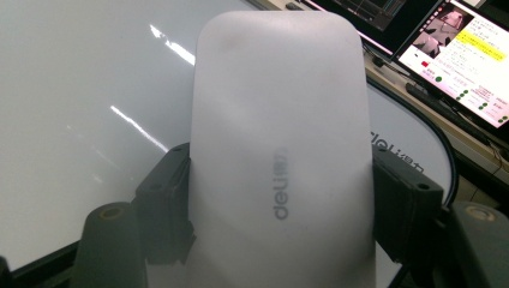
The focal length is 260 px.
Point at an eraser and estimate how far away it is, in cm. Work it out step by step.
Position in the image: (282, 138)
Endpoints: (190, 149), (371, 149)
Size in pixels = 371 − 190 = 181 px
Real size ≈ 6.0 cm
Distance = focal length × real size ÷ size in pixels = 260 × 6.0 ÷ 181 = 8.6 cm
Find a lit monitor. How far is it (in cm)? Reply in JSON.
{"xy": [461, 48], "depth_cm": 128.9}
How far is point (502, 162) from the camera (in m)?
1.154
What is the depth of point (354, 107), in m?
0.086
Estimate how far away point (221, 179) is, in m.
0.084
